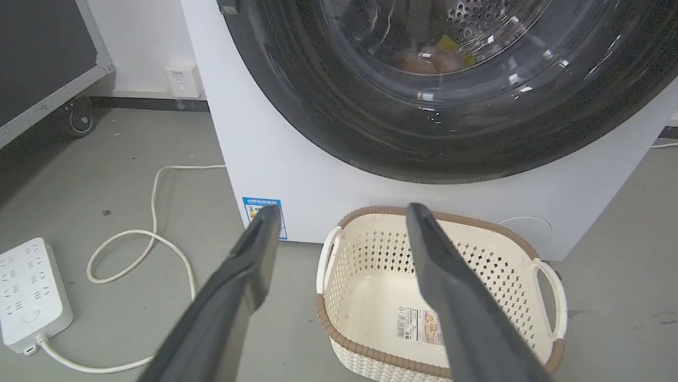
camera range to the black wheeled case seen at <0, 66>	27.7in
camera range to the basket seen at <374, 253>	22.7in
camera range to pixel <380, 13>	14.9in
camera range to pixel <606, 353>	19.1in
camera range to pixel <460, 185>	19.1in
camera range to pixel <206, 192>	31.3in
